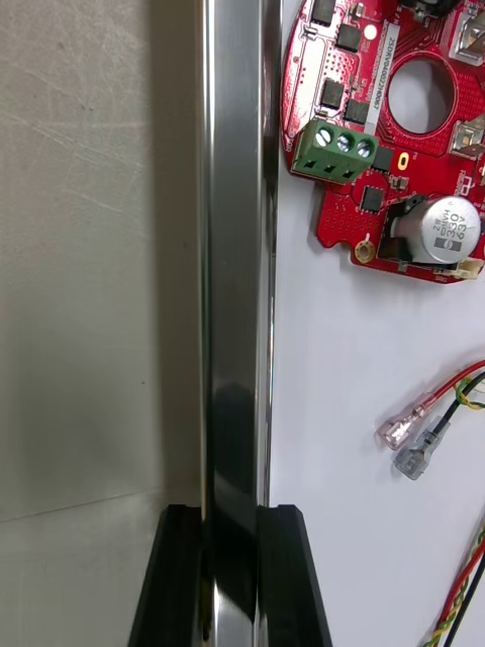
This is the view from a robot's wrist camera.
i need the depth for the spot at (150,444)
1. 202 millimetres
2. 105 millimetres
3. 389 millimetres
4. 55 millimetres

2

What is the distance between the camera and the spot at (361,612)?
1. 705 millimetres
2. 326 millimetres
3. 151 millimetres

3

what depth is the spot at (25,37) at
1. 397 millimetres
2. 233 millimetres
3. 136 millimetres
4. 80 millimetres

4

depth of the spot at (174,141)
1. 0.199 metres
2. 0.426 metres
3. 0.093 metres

3

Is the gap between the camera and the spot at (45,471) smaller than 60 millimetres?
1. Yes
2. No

2

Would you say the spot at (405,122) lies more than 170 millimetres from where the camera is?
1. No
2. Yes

1

